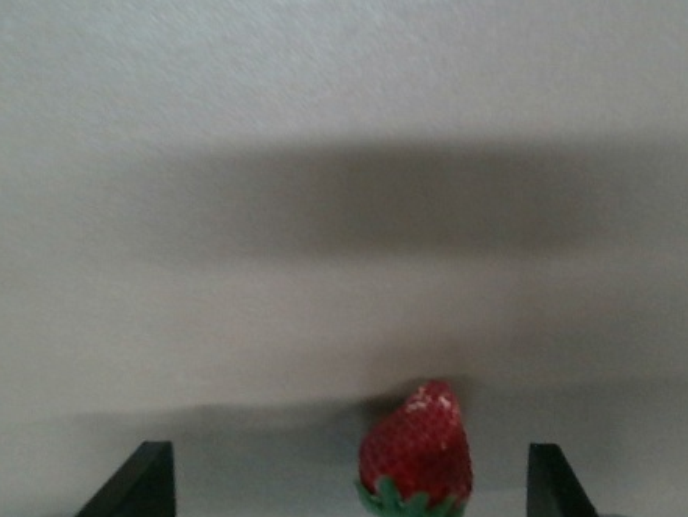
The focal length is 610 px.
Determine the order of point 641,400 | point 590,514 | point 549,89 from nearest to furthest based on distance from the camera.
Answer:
point 590,514
point 549,89
point 641,400

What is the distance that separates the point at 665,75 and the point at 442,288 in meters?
0.078

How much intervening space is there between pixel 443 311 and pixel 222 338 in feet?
0.198

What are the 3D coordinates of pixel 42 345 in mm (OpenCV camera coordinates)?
(-81, 24, 171)

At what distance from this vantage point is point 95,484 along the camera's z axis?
183 millimetres

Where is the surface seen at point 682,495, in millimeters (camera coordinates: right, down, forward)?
(101, 71, 175)

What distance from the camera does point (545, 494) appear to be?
0.131 metres

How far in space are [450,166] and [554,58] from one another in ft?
0.120

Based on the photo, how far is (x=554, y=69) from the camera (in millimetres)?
143

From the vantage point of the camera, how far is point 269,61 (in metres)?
0.147

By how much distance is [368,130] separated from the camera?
0.492 ft

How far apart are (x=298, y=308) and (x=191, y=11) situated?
0.079 metres

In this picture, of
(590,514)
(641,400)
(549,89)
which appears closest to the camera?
(590,514)

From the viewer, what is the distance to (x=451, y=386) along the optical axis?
169mm

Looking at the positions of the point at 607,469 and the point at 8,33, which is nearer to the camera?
the point at 8,33

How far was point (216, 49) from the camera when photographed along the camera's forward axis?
146 millimetres

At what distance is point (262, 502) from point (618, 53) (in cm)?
15.7

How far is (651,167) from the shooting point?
0.487 ft

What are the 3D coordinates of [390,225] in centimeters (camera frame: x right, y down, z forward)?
(1.2, -0.9, 15.7)

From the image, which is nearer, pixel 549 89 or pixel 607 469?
pixel 549 89

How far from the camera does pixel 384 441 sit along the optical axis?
0.156m

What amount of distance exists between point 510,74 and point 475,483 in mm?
116
